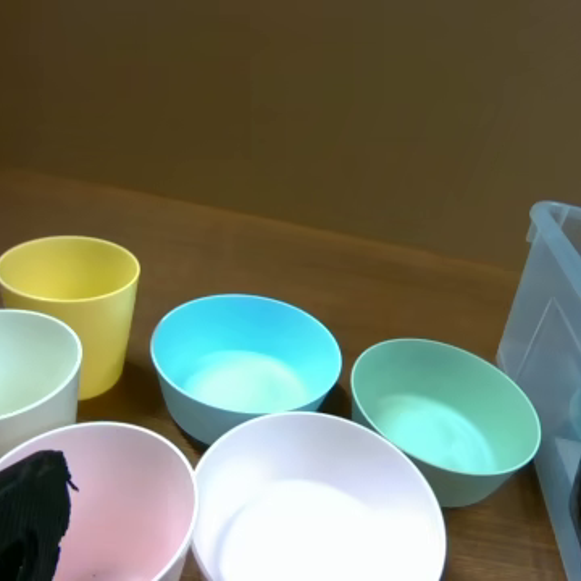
<question>Does the blue bowl at 246,354 show up to the right of the hand in the frame? (Y/N)</question>
<answer>N</answer>
<question>Determine whether the gripper lies to the right or left of the yellow cup in image coordinates.</question>
<answer>right</answer>
